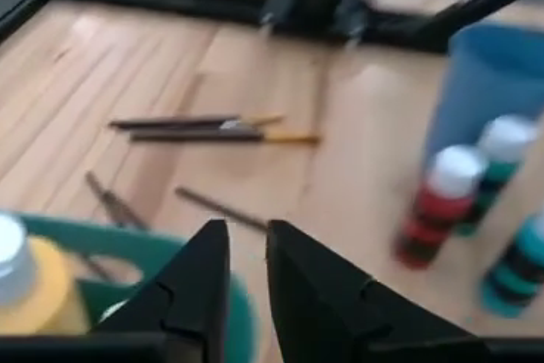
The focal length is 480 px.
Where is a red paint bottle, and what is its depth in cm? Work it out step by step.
Pixel: (444, 196)
Endpoints: (416, 194), (463, 218)
Apparent size = sqrt((463 - 416)^2 + (218 - 194)^2) = 53 px
True size: about 3.4 cm
Depth = focal length * true size / apparent size = 480 * 3.4 / 53 = 30.8 cm
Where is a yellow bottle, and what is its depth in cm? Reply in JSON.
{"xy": [12, 291], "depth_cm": 17.5}
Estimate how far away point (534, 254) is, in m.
0.29
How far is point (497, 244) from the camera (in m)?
0.38
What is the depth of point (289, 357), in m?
0.09
